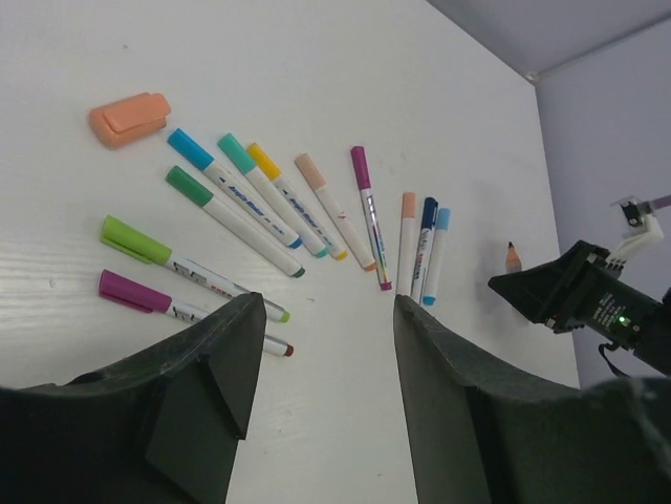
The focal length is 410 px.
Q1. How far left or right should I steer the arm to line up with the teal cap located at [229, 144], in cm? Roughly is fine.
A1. Should be 8 cm left.

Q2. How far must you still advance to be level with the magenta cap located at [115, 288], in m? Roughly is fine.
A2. Approximately 0.05 m.

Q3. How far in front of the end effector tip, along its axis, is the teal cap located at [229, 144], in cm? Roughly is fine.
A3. 17 cm ahead.

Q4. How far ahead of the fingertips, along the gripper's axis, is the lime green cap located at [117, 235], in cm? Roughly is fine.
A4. Looks like 7 cm.

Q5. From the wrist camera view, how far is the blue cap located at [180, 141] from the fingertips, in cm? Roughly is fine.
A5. 18 cm in a straight line.

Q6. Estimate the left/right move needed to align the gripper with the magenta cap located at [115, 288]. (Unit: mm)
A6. Around 123 mm left.

